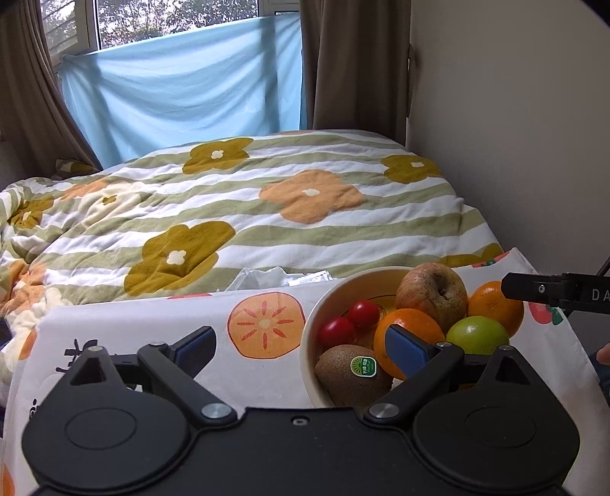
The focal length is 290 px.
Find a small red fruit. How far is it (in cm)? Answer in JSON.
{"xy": [337, 331], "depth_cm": 24.9}
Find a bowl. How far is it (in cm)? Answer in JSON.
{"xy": [376, 285], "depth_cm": 29.7}
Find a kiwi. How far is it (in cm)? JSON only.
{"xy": [348, 390], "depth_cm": 20.6}
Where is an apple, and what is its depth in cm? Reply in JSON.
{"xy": [433, 288], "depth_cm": 23.2}
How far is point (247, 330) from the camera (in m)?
0.286
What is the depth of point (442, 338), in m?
0.192
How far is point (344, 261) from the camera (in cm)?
61.3
